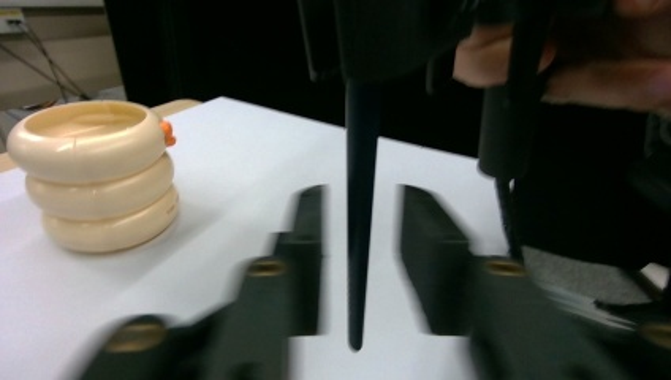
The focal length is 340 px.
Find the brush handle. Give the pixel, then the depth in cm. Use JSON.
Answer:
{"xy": [360, 197], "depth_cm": 9.0}

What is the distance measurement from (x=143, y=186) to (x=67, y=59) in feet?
5.023

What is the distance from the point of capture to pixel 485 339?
65 millimetres

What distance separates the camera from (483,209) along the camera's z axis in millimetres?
388

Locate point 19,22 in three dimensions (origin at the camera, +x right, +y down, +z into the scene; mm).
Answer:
(-1129, -598, 1225)

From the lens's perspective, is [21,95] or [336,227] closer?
[336,227]

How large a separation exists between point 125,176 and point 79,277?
0.276 feet

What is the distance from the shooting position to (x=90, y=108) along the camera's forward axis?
29.5cm

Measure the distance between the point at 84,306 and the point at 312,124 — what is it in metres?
0.402

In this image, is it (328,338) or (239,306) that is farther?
(328,338)

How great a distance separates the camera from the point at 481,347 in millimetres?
66

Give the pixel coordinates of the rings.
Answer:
(98, 173)

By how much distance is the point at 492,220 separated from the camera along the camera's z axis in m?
0.371

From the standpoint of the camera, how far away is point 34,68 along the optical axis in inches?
51.19

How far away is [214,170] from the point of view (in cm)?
40.9

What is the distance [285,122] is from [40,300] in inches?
15.55

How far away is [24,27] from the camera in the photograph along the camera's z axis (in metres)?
1.238

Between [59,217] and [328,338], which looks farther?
[59,217]

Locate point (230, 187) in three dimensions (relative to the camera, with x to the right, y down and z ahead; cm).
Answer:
(-11.7, -0.3, 38.1)
